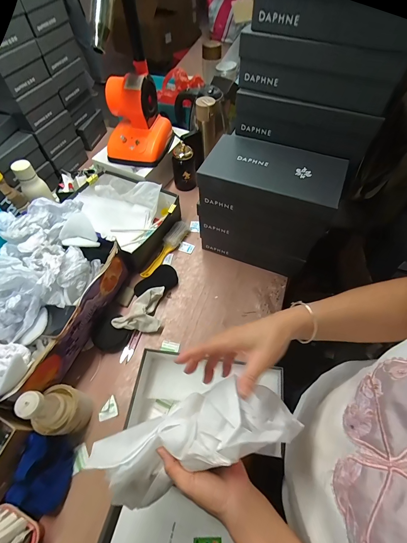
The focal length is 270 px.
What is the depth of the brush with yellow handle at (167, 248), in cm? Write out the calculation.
Opposite edges: (185, 223), (143, 278)
Real size ~ 20.9 cm
Apparent size = sqrt((185 - 143)**2 + (278 - 223)**2) = 69 px
Distance from the camera = focal length * real size / apparent size = 270 * 20.9 / 69 = 81.8 cm
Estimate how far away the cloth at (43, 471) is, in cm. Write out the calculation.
Opposite edges: (62, 435), (30, 516)
Real size ~ 16.7 cm
Apparent size = sqrt((62 - 30)**2 + (516 - 435)**2) = 87 px
Distance from the camera = focal length * real size / apparent size = 270 * 16.7 / 87 = 51.8 cm
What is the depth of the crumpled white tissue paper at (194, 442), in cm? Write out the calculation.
Opposite edges: (107, 478), (281, 399)
Real size ~ 25.5 cm
Apparent size = sqrt((281 - 107)**2 + (478 - 399)**2) = 191 px
Distance from the camera = focal length * real size / apparent size = 270 * 25.5 / 191 = 36.0 cm
